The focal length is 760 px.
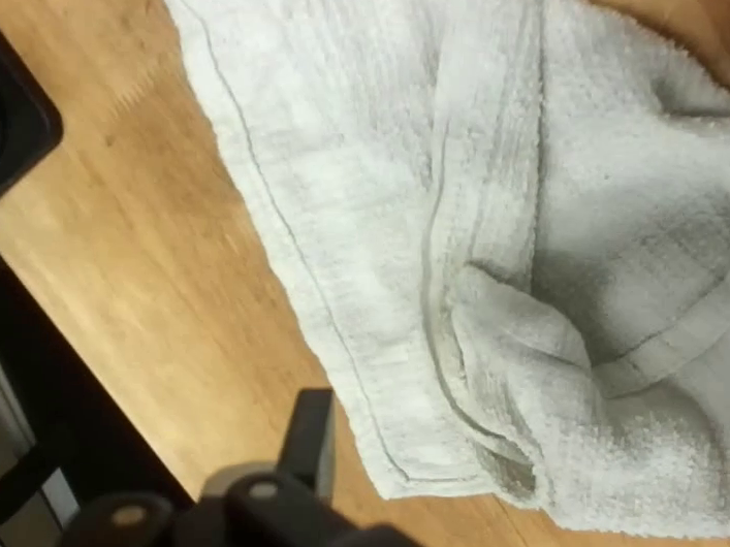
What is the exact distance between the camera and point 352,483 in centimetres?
34.0

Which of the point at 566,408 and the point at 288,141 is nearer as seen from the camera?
the point at 566,408

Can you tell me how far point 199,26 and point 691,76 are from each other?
165mm

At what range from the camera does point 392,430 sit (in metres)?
0.32

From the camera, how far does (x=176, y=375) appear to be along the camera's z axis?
0.36 meters

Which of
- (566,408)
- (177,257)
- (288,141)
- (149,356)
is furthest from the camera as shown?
(149,356)

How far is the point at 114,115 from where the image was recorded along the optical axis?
31.4 centimetres

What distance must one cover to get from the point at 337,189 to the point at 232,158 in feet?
0.14

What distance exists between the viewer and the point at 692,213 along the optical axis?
0.756 feet

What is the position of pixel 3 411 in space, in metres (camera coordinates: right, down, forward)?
(-0.479, 0.184, 1.019)

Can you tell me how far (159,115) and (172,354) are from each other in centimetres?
11.0

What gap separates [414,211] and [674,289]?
0.09 m

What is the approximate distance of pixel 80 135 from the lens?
32.4 cm

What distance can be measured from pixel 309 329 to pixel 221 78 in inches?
4.05

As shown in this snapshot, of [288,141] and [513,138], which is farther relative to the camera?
[288,141]

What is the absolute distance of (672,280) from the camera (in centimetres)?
24.0

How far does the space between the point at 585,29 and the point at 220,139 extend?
0.455 feet

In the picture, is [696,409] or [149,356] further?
[149,356]

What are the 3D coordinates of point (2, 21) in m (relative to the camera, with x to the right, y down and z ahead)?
(-0.145, -0.101, 0.315)

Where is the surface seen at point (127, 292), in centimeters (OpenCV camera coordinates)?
(-10.7, 0.9, 34.8)

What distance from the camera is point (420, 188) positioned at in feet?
0.87

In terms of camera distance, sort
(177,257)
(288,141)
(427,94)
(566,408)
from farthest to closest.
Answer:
(177,257) > (288,141) > (427,94) > (566,408)

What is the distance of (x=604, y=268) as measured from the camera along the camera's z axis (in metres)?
0.25
